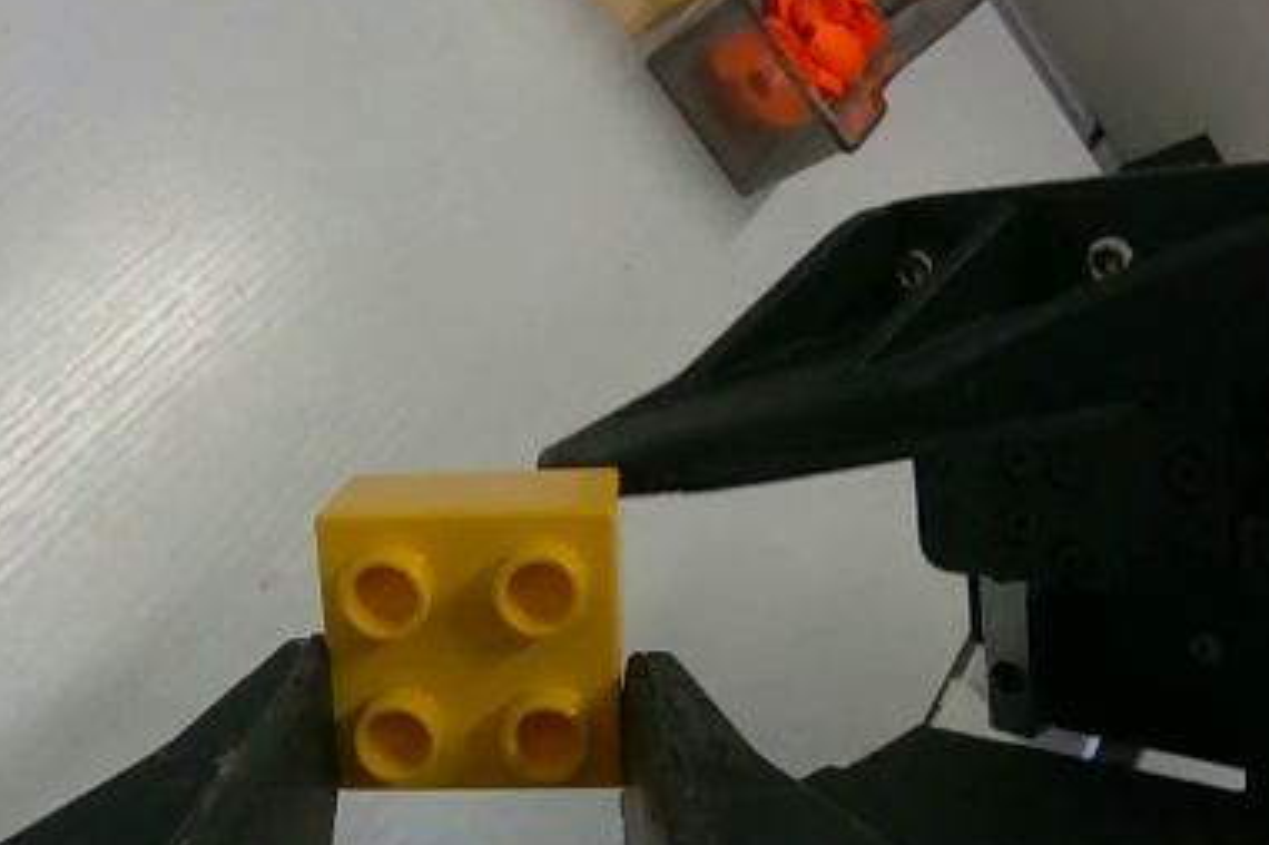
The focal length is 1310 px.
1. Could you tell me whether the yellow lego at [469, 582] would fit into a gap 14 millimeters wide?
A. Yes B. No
B
